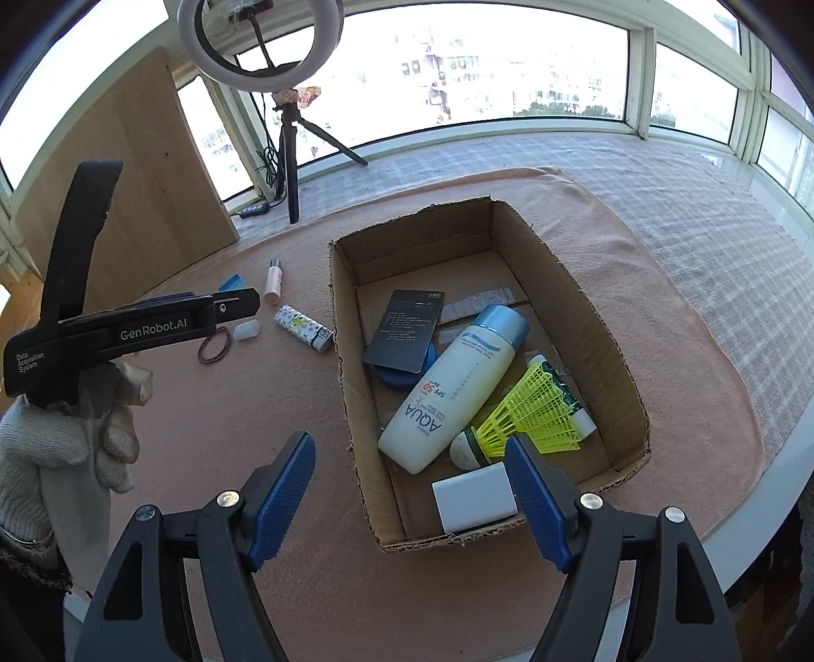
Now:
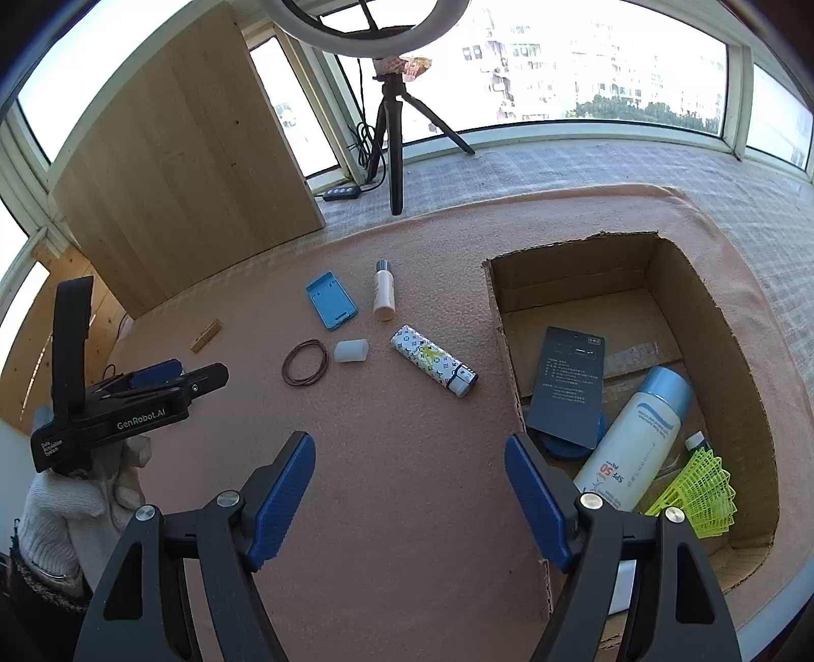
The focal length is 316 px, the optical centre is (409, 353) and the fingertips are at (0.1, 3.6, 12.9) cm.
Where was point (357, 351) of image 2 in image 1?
[249, 330]
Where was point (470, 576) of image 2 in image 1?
[332, 498]
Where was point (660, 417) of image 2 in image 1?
[483, 341]
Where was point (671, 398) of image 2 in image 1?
[499, 327]
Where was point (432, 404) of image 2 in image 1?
[302, 361]
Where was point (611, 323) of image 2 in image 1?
[457, 280]
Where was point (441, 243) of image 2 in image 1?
[322, 241]
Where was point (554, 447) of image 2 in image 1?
[388, 377]
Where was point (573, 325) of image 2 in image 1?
[418, 286]
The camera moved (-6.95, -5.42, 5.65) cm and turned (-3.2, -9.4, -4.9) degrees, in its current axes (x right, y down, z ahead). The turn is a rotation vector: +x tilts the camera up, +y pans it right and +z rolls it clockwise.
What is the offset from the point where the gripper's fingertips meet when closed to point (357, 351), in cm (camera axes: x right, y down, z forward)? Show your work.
Same point in image 1: (249, 330)
Lens distortion: too large to triangulate
Estimated depth ≈ 26.8 cm
Right of the camera = (x − centre x) × depth / focal length = (357 − 409) × 26.8 / 316 = -4.4 cm
Down from the camera = (y − centre y) × depth / focal length = (351 − 353) × 26.8 / 316 = -0.2 cm
Offset = (right, down, depth) − fingertips = (-4.4, -0.2, 26.8) − (0.1, 3.6, 12.9) = (-4.5, -3.8, 13.9) cm
Between the fingers? no
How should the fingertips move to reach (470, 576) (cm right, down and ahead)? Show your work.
Same point in image 1: (332, 498)
Lens distortion: too large to triangulate
Estimated depth ≈ 16.5 cm
Right of the camera ≈ 4.0 cm
Down from the camera ≈ 14.5 cm
Offset = (right, down, depth) − fingertips = (4.0, 14.5, 16.5) − (0.1, 3.6, 12.9) = (3.9, 10.9, 3.6) cm
Between the fingers? no
